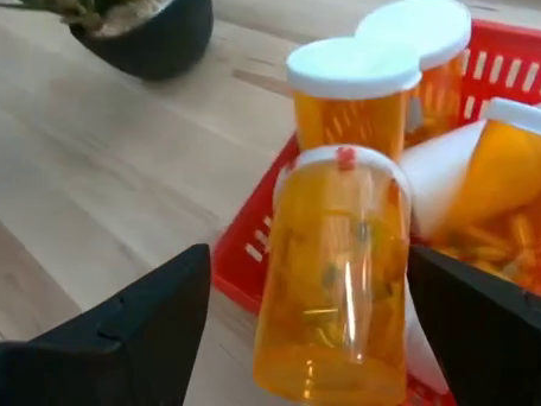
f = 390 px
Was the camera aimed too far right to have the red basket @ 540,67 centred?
No
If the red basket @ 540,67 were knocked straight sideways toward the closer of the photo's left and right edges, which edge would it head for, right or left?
Right
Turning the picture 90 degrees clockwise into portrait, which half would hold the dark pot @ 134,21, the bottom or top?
Top
